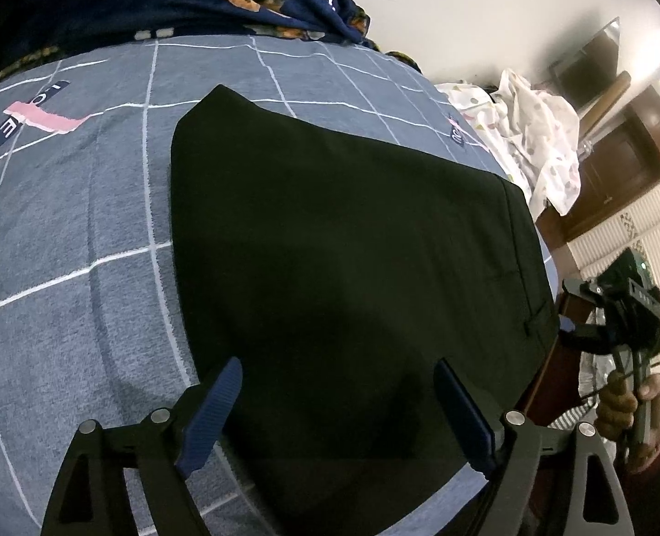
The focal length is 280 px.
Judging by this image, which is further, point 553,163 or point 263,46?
point 553,163

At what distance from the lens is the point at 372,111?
0.960 feet

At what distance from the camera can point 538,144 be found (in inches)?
27.70

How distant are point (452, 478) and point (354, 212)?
0.605ft

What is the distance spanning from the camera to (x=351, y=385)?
0.13 m

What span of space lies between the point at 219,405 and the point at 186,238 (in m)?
0.09

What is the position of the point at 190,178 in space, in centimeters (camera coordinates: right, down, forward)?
(-7.9, -5.1, 14.2)

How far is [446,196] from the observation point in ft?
0.76

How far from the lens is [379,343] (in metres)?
0.15

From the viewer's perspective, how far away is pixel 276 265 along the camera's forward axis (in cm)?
13.9

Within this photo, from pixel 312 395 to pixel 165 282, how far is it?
8.9 centimetres

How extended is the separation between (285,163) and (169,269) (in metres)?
0.09

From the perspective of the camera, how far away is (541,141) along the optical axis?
2.267ft

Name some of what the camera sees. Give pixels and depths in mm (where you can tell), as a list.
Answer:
- blue checked bedspread [69,227]
- dark blue dog-print blanket [161,12]
- black pants [345,264]: 155 mm

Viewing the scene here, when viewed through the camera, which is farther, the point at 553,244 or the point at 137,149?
the point at 553,244

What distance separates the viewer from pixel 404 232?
19.0 centimetres

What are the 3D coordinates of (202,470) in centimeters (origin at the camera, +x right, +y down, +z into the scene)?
(-5.6, 8.6, 8.9)

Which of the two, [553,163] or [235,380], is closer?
[235,380]
